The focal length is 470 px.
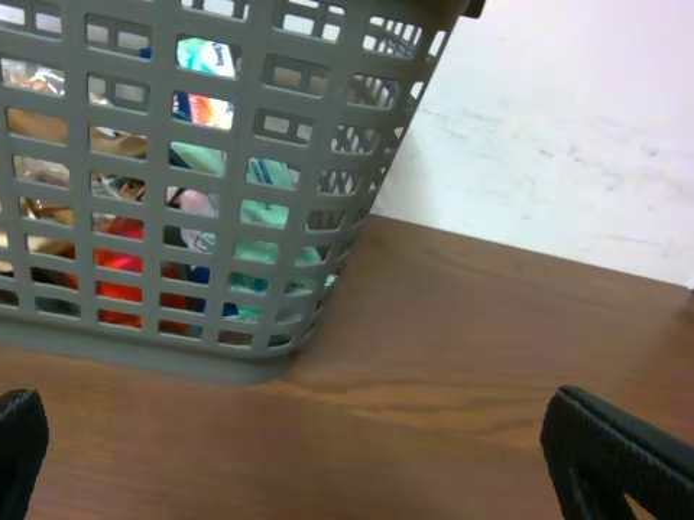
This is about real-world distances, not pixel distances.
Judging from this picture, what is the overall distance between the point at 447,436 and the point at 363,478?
0.08 m

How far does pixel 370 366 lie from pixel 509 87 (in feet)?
1.25

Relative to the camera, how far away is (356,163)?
22.6 centimetres

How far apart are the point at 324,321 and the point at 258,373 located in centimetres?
10.4

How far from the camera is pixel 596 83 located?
1.853 ft

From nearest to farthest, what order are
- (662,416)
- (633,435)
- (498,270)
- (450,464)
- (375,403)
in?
(633,435), (450,464), (375,403), (662,416), (498,270)

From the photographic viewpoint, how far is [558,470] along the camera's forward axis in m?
0.10

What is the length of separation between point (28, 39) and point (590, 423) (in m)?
0.22

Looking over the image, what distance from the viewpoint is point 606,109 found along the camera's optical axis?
0.58 metres

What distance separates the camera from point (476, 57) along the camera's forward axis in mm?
546

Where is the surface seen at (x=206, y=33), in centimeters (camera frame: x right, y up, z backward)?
(-5.6, 9.0, -18.0)

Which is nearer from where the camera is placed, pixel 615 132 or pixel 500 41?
pixel 500 41

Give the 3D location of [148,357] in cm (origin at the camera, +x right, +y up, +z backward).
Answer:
(-13.2, -6.5, -29.8)

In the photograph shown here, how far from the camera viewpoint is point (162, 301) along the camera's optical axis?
0.27m

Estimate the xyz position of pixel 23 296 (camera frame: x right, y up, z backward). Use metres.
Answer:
(-0.189, -0.022, -0.254)

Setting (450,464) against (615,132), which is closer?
(450,464)

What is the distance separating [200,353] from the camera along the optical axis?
296 millimetres

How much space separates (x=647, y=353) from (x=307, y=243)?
43.9 centimetres

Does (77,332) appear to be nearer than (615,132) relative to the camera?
Yes

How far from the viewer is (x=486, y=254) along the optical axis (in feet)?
2.05

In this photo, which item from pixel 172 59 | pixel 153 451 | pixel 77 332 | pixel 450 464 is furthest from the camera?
pixel 450 464

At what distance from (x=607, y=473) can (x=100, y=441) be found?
0.859 ft

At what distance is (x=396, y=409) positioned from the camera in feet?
1.14
